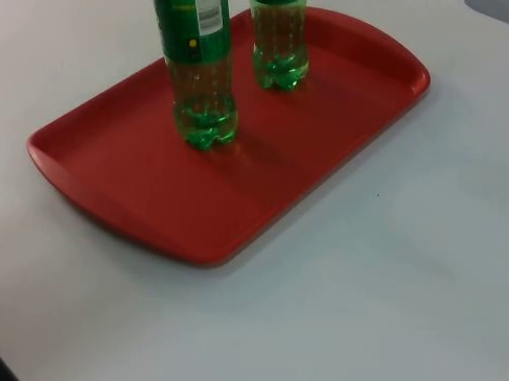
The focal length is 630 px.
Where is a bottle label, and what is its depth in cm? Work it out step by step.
Position in the image: (194, 26)
Edges: (161, 31), (229, 31)
Size in pixels = 229 - 161 = 68 px
Actual size ~ 5.7 cm
Depth = focal length * actual size / size in pixels = 630 * 5.7 / 68 = 52.8 cm
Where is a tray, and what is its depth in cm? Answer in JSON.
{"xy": [115, 156], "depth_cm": 62.1}
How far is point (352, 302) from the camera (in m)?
0.491
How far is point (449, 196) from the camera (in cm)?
56.4
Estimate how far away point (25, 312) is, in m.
0.497
